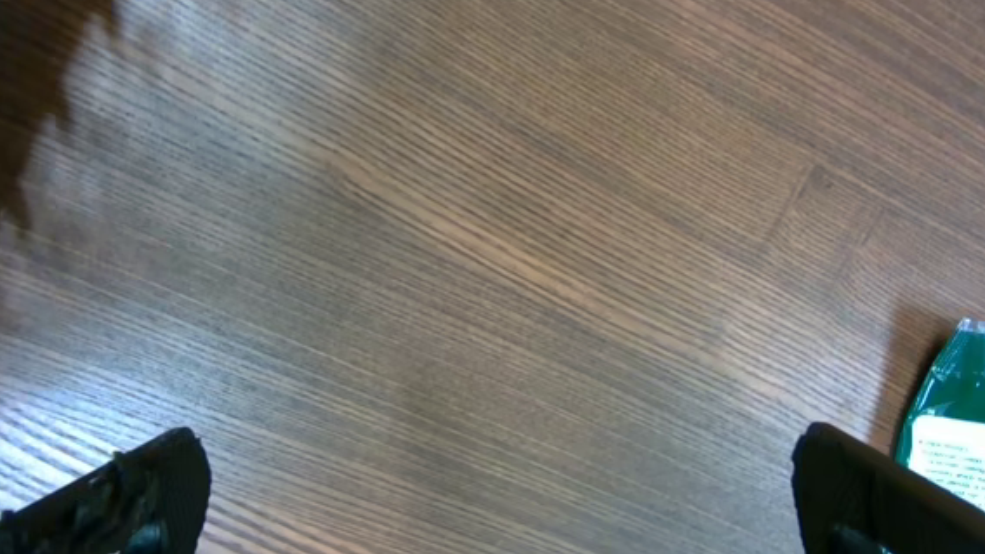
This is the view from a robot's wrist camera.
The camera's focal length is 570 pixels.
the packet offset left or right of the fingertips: 20.9 cm to the right
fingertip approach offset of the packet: 11.5 cm
